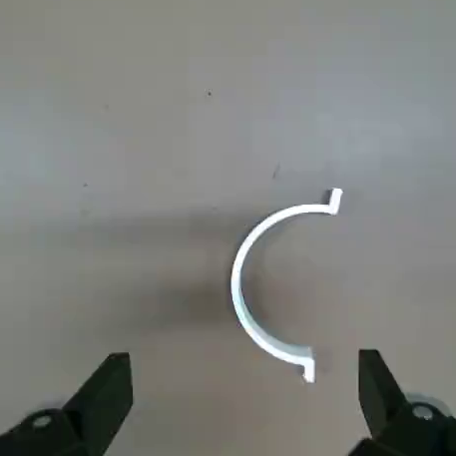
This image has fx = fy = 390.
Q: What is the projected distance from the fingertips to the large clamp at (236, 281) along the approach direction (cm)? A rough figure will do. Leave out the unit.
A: 22
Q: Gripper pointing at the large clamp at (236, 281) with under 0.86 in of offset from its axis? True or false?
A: False.
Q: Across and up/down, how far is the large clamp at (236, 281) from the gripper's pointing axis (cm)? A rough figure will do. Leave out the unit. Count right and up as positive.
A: -2, -3
